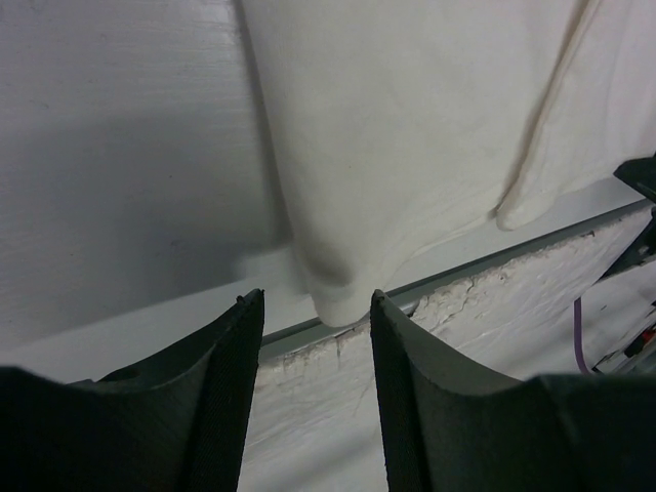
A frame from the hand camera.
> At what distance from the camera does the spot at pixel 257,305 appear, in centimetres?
13.7 cm or so.
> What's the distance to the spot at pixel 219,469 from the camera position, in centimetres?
9.4 cm or so.
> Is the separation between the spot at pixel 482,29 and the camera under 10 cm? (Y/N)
N
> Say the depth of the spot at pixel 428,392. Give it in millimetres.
About 64 mm from the camera.
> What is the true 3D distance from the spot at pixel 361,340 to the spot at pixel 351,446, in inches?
Around 7.9 in.
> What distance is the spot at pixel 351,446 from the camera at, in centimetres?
Maybe 37.6 cm.
